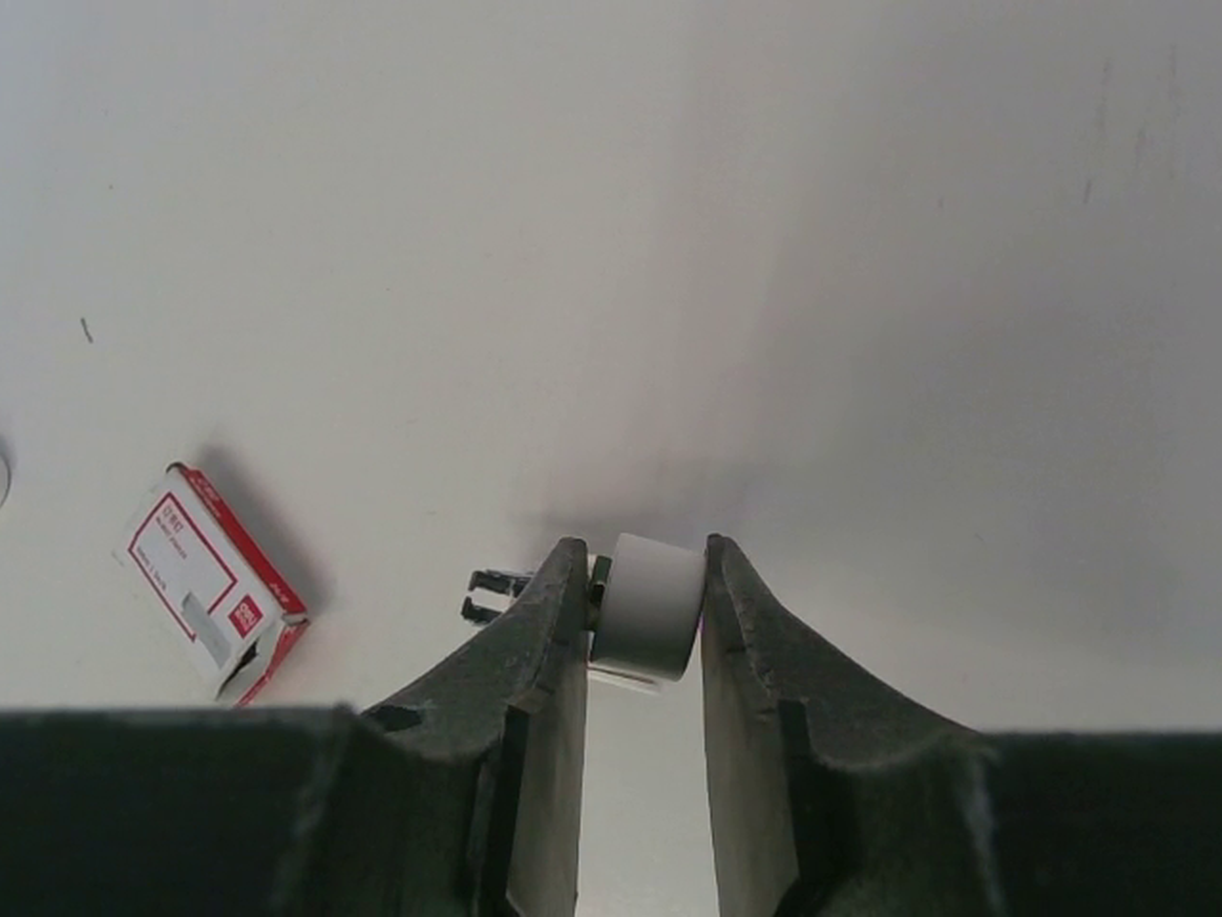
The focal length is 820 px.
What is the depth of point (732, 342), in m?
0.228
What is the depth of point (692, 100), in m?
0.246
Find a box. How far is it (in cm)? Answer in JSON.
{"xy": [220, 593], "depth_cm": 25.1}
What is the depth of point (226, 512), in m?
0.266
